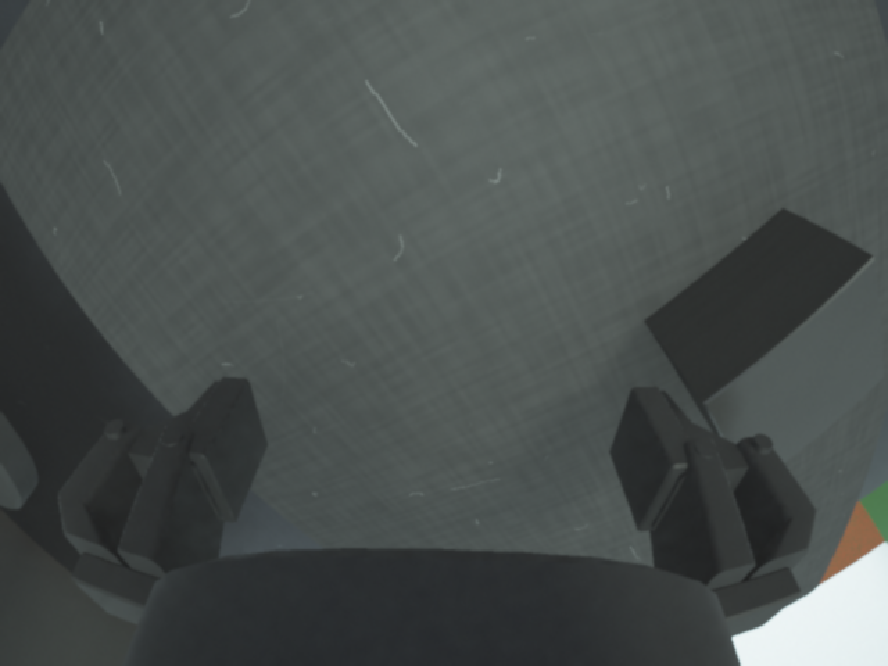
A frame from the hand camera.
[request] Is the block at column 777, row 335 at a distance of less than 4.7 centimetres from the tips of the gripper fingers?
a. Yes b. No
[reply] b
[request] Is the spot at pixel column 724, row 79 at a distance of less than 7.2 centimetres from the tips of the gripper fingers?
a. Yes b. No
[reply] b
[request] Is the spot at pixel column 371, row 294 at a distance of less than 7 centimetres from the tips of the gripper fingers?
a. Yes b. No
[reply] a
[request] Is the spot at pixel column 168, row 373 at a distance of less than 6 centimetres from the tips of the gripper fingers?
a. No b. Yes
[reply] a
